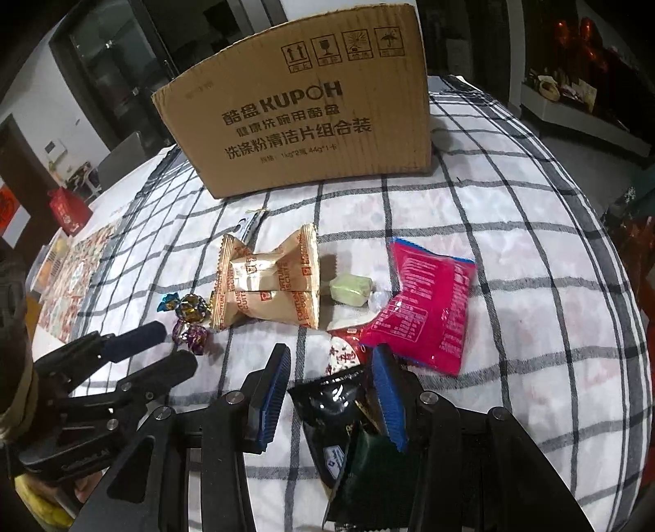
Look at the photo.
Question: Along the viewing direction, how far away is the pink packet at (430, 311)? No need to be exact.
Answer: 0.12 m.

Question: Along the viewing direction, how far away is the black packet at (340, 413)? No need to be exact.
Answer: 0.10 m.

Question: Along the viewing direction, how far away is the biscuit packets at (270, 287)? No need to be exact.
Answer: 0.14 m.

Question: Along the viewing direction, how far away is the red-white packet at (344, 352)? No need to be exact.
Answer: 0.12 m.

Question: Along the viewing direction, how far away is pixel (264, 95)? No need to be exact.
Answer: 0.15 m.

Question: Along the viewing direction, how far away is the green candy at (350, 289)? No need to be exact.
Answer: 0.15 m.

